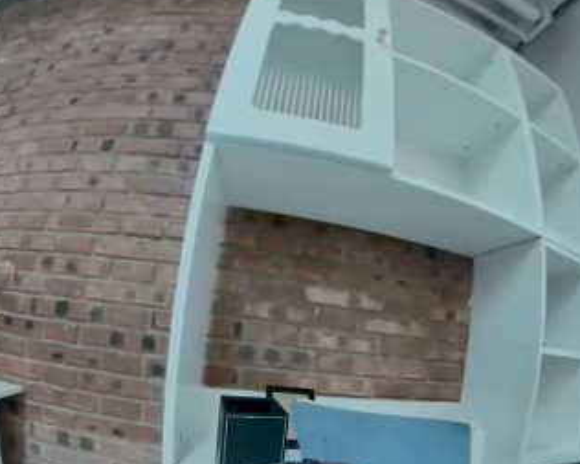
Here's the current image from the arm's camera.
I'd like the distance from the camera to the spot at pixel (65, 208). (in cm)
The camera is 66.3 centimeters from the spot at pixel (65, 208).

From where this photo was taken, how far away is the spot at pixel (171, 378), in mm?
I'd estimate 315 millimeters.

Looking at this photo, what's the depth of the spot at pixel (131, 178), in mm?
I'd estimate 712 millimeters.

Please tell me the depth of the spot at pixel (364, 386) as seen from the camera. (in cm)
62.4 centimeters, roughly.

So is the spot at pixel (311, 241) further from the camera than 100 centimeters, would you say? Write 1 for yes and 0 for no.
0

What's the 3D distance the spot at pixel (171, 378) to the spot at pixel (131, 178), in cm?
I'd say 58.6 centimeters.

